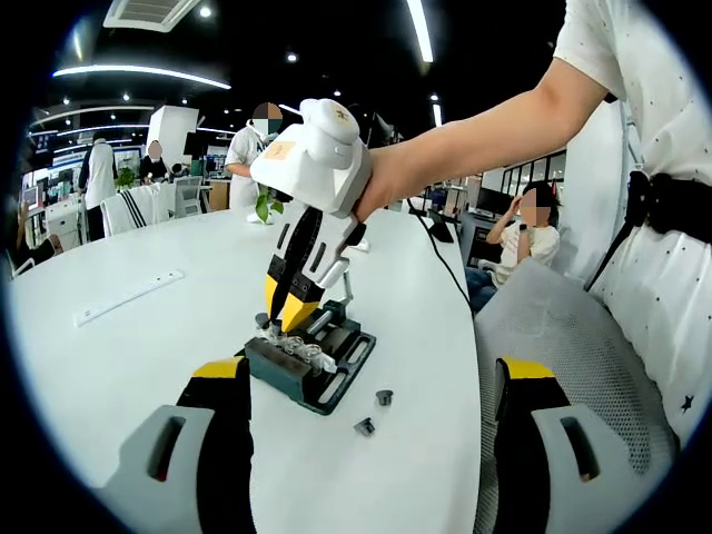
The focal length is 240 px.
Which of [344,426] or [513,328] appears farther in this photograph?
[513,328]

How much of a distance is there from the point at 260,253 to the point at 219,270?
15.0 centimetres

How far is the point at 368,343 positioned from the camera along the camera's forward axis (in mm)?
317

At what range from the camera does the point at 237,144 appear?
1301 millimetres

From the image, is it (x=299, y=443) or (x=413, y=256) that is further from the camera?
(x=413, y=256)

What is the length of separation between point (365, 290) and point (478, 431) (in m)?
0.346

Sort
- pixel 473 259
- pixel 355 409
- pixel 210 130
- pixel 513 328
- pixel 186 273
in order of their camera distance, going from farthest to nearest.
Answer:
pixel 210 130 → pixel 473 259 → pixel 186 273 → pixel 513 328 → pixel 355 409

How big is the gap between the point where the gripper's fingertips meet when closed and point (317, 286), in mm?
107

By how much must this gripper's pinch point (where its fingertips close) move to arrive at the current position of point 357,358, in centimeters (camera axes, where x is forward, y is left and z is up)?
(16.7, 1.6, -6.8)

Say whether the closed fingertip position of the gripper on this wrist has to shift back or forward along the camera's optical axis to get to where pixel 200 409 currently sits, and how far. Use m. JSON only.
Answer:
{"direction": "back", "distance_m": 0.063}

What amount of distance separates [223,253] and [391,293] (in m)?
0.450

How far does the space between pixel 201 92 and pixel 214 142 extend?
5.930 feet

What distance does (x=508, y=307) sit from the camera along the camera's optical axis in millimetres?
346

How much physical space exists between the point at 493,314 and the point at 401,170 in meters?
0.325

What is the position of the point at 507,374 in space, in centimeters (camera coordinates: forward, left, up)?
(7.6, -5.8, -4.7)

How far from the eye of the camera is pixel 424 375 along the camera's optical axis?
0.270 metres

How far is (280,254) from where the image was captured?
0.216 m

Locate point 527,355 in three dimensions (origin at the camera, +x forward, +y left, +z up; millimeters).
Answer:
(249, -223, -132)

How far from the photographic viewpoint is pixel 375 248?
77.9 centimetres

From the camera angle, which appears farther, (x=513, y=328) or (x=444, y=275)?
(x=444, y=275)

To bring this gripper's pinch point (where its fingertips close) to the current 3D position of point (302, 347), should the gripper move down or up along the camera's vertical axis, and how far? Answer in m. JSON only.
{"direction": "down", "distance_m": 0.032}

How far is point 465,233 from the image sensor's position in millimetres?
2838

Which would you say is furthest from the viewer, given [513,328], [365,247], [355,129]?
[365,247]

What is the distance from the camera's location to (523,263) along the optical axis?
0.364 metres

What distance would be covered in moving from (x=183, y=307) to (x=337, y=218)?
1.074 ft

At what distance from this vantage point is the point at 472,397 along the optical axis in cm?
23.4

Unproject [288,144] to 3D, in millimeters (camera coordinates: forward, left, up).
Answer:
(153, 59, 87)
